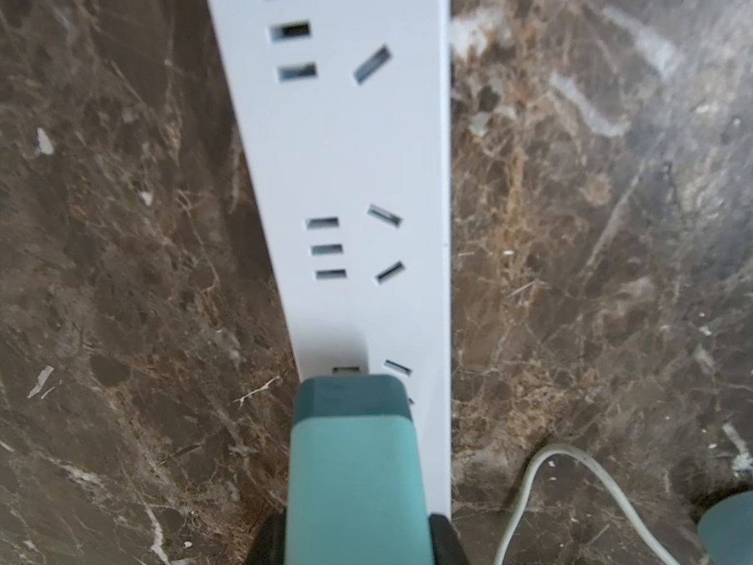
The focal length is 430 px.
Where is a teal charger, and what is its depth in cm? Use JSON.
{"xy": [358, 546], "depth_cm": 7.2}
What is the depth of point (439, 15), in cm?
7.5
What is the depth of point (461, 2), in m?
0.100
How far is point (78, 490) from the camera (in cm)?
22.4
